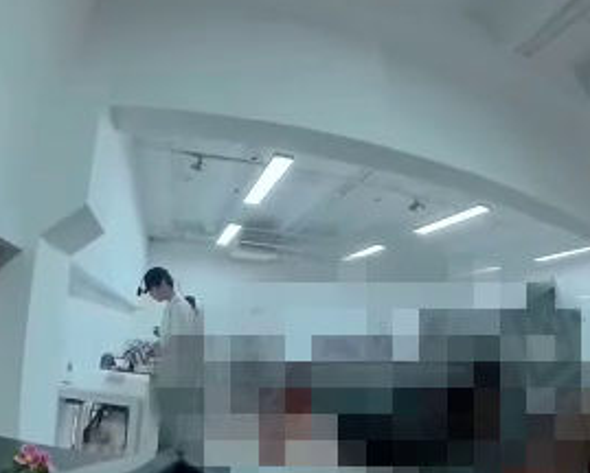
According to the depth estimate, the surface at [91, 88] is 1.1 meters from the camera.
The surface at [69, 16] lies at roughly 1.1 meters from the camera.
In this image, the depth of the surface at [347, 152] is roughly 1.8 meters.
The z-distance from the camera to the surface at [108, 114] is 1.3 meters.
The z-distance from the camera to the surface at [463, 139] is 2.0 meters.
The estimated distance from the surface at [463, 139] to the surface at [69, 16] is 2.1 meters.
